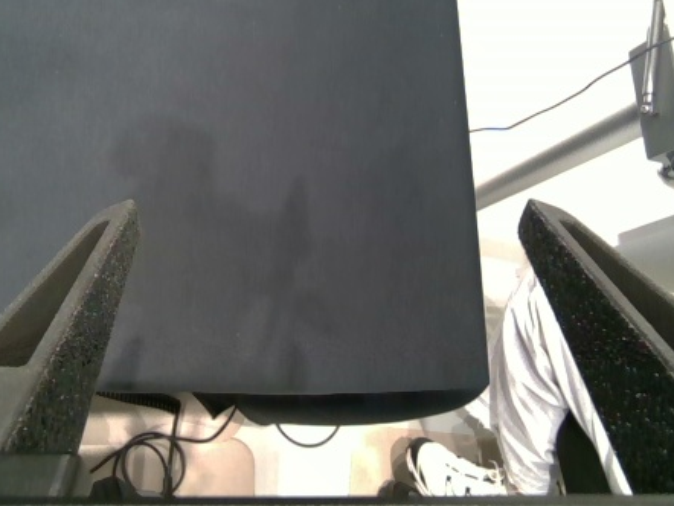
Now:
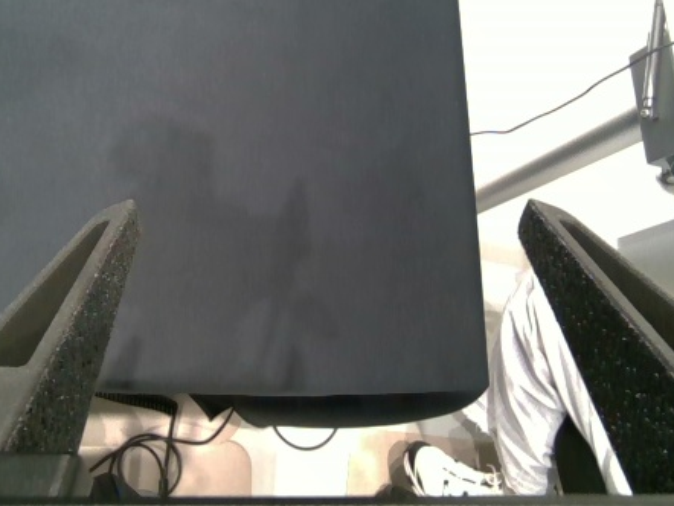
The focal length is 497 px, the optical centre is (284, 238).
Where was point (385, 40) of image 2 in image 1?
[383, 39]
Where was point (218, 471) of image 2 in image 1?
[222, 469]
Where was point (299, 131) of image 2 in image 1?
[298, 132]
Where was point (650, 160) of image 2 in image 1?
[650, 156]
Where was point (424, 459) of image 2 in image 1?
[427, 455]
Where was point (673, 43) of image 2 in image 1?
[672, 38]
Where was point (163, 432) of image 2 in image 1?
[167, 430]
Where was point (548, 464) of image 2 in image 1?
[550, 460]
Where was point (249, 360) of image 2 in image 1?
[250, 360]
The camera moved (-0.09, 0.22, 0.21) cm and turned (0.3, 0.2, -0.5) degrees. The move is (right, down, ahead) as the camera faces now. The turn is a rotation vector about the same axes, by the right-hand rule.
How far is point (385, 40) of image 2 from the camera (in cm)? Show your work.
Match in image 1: (383, 39)
Lens distortion: small
With the camera's turn undone = (383, 39) rotated by (-0.3, -0.2, 0.5) degrees = (383, 43)
Disparity in y = 43 − 40 = 3 px, too small to triangulate
Estimated depth ≈ 40.3 cm
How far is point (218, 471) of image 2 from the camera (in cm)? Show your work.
Match in image 1: (222, 469)
Lens distortion: small
With the camera's turn undone = (222, 469) rotated by (-0.3, -0.2, 0.5) degrees = (218, 472)
Disparity in y = 472 − 471 = 1 px, too small to triangulate
Estimated depth ≈ 97.2 cm
